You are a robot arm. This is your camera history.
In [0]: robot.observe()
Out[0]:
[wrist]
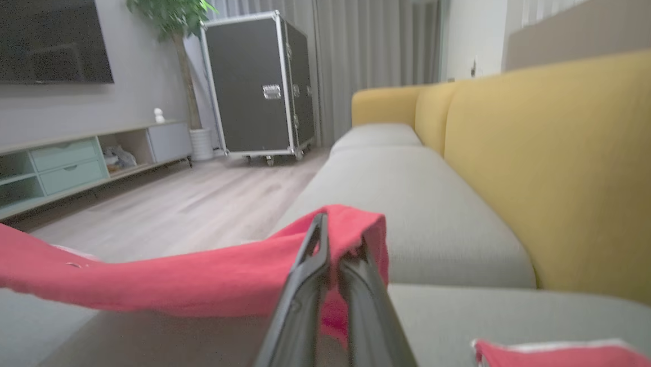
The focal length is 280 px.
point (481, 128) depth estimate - 0.89 m
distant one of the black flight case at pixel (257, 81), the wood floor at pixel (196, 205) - the black flight case
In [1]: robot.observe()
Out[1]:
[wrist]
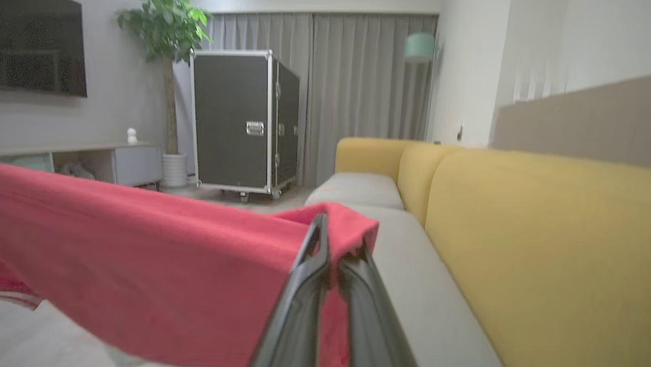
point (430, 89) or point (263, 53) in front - point (263, 53)
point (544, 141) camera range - 0.98 m
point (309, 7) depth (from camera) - 3.21 m
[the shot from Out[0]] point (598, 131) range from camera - 0.40 m
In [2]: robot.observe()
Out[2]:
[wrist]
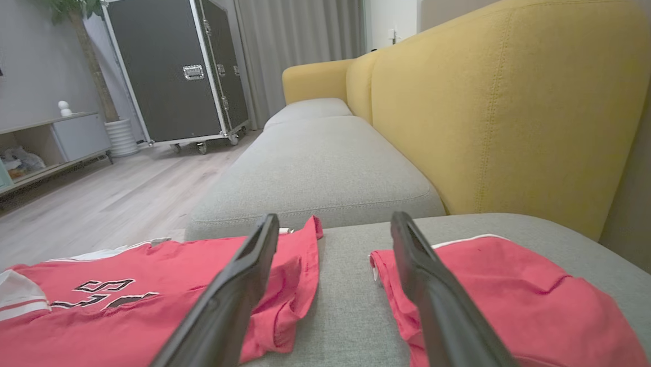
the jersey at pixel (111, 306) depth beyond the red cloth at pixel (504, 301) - 0.08 m
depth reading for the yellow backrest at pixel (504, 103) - 0.45 m
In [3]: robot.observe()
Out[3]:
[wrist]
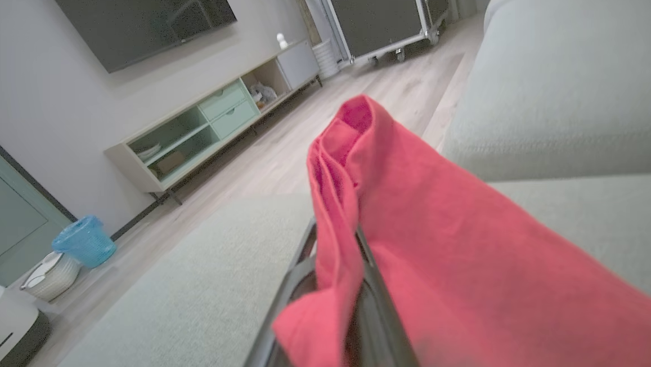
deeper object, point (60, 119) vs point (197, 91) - point (197, 91)
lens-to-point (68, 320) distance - 1.24 m
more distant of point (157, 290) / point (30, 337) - point (30, 337)
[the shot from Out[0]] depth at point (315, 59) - 3.40 m
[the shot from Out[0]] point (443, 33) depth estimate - 2.93 m
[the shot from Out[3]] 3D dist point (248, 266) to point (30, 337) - 1.60 m
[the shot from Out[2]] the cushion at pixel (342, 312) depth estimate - 0.24 m
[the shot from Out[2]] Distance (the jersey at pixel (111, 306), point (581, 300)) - 0.41 m
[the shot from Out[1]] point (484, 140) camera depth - 1.49 m
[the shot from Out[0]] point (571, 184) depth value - 0.44 m
